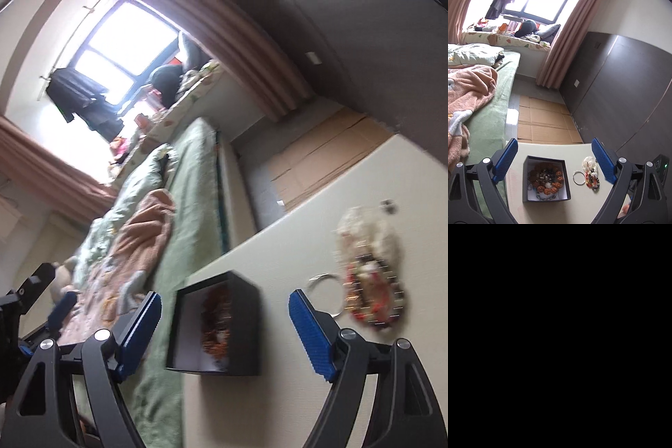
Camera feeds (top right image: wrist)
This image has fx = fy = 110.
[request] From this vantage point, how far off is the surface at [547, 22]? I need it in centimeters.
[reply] Relative to the camera, the surface at [547, 22] sits at a depth of 179.9 centimetres.
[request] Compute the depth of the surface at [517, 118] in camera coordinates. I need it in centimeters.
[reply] The camera's distance to the surface at [517, 118] comes out to 99.5 centimetres.
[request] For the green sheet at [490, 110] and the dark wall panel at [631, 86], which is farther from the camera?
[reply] Of the green sheet at [490, 110] and the dark wall panel at [631, 86], the one sitting further away is the dark wall panel.
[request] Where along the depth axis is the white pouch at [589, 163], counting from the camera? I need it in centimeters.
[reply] Seen from the camera, the white pouch at [589, 163] lies at a depth of 36.7 centimetres.
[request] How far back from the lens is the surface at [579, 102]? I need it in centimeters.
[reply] The picture puts the surface at [579, 102] at a depth of 134.3 centimetres.
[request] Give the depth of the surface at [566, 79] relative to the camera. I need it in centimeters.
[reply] Looking through the camera, the surface at [566, 79] is about 175.7 centimetres away.
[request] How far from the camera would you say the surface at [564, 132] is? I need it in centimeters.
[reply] The depth of the surface at [564, 132] is 113.6 centimetres.
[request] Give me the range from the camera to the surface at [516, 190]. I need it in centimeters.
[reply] The surface at [516, 190] lies at roughly 19.6 centimetres from the camera.
